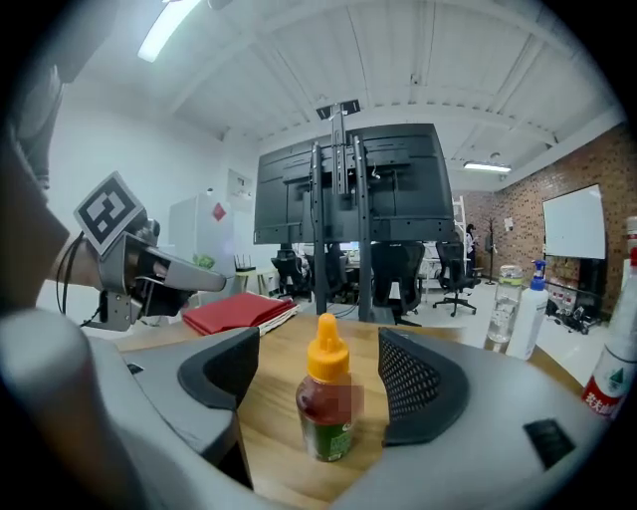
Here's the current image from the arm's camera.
Checking the point at x=232, y=150 against the point at x=275, y=204, the one with less depth is the point at x=275, y=204.
Between the point at x=393, y=202 and the point at x=443, y=286, the distance is 221 cm.
The point at x=393, y=202 sits 72 cm from the camera.
The range from the camera to the point at x=443, y=286 is 199 cm.
The actual distance between the point at x=310, y=136 and the point at x=309, y=240 is close to 243 cm.
In the depth comparison of the point at x=310, y=136 and the point at x=262, y=318, the closer one is the point at x=262, y=318.
